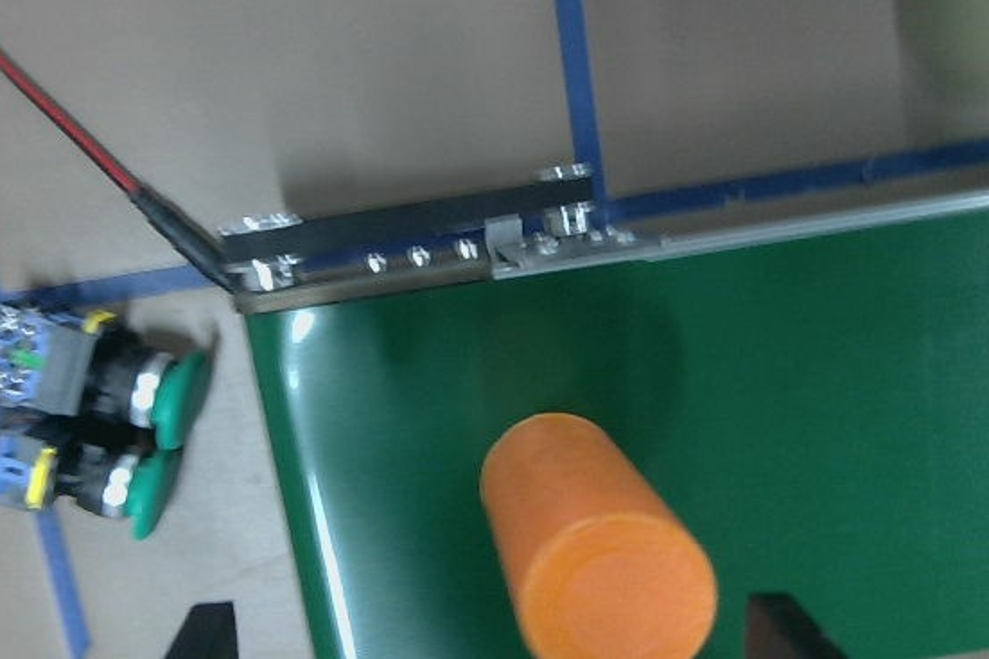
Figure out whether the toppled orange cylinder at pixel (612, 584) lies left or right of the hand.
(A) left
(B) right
B
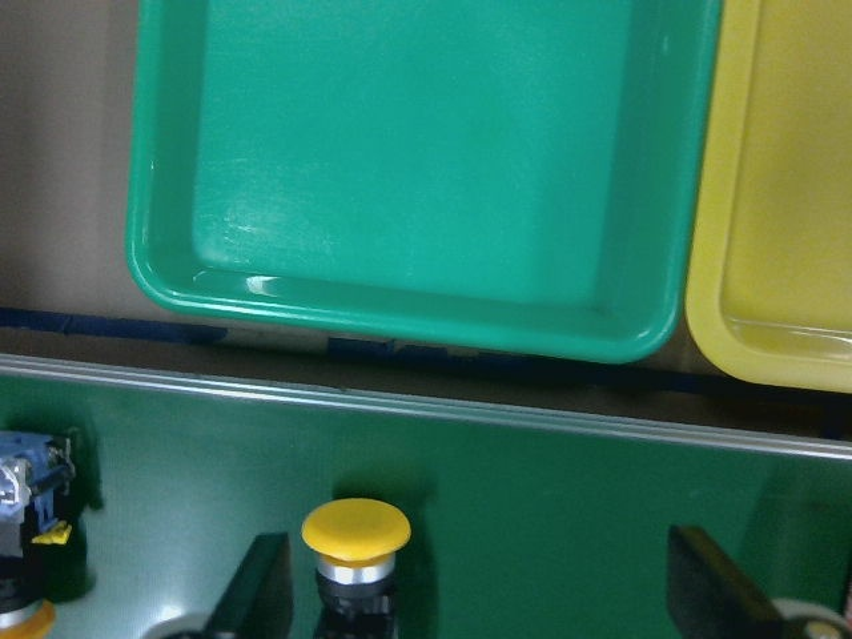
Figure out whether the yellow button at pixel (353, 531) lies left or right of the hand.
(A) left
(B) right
A
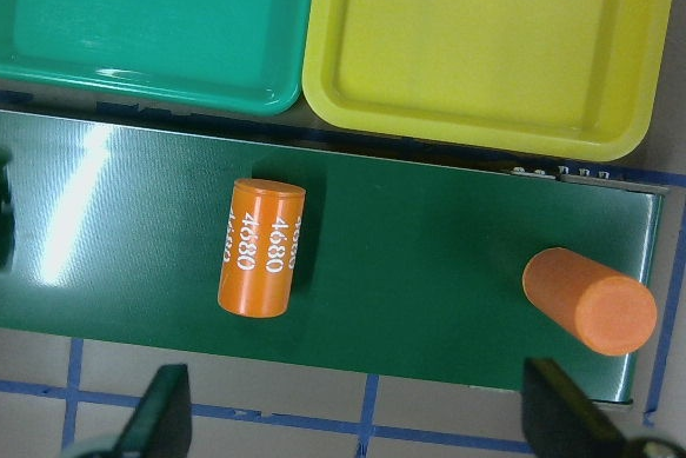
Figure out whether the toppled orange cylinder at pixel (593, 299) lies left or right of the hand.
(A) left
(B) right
B
